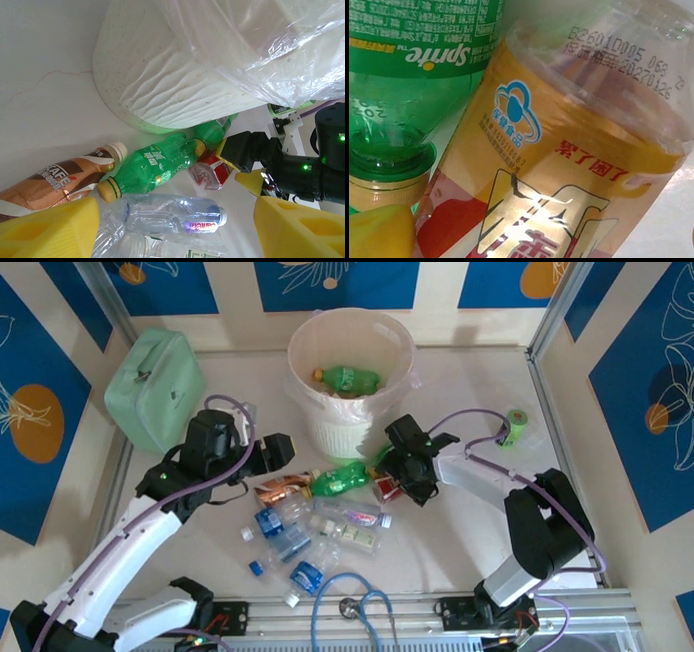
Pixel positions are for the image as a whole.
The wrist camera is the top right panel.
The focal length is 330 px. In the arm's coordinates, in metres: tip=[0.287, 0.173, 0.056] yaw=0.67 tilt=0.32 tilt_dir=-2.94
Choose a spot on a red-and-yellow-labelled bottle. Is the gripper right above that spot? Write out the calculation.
Red-and-yellow-labelled bottle: at (536, 179)
Going straight down, the gripper lands at: (555, 222)
Error right in the picture ≈ 0.001 m
Error up in the picture ≈ 0.024 m
Picture right, in the arm's axes = (cos(yaw), sin(yaw)) = (cos(0.67), sin(0.67)) = (0.784, 0.621)
Picture up, in the arm's axes = (-sin(yaw), cos(yaw)) = (-0.621, 0.784)
Move = error right × picture right + error up × picture up = 0.001 × (0.784, 0.621) + 0.024 × (-0.621, 0.784) = (-0.014, 0.019) m
Target = tip + move = (0.287, 0.173) + (-0.014, 0.019) = (0.273, 0.192) m
Distance to move = √((-0.014)² + 0.019²) = 0.024 m
Lined up (within 0.02 m)? 0.024 ≥ 0.02, so no
